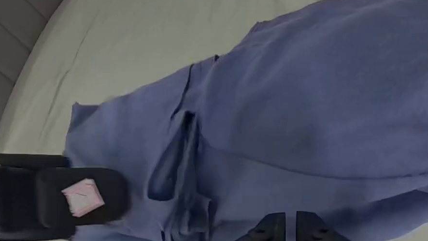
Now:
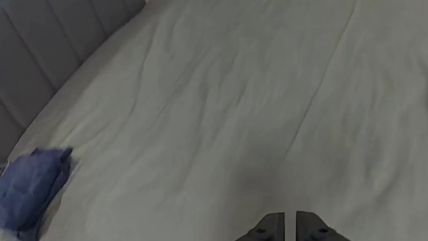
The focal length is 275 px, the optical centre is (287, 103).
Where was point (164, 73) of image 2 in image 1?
[82, 22]
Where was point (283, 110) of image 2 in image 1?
[156, 4]
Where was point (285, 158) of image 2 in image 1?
[151, 37]
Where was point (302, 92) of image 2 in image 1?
out of view
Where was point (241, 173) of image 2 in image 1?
[122, 62]
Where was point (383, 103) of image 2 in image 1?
out of view
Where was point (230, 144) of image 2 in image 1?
[117, 46]
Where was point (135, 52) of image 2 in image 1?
[65, 19]
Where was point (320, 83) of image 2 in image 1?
out of view
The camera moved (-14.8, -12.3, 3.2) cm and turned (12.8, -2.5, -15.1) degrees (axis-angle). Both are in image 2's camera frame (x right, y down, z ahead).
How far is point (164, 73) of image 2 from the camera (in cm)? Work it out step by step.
Same point in image 1: (82, 22)
Lens distortion: too large to triangulate
Estimated depth ≈ 54.6 cm
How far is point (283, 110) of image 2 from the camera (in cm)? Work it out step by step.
Same point in image 1: (156, 4)
Lens distortion: too large to triangulate
Estimated depth ≈ 39.3 cm
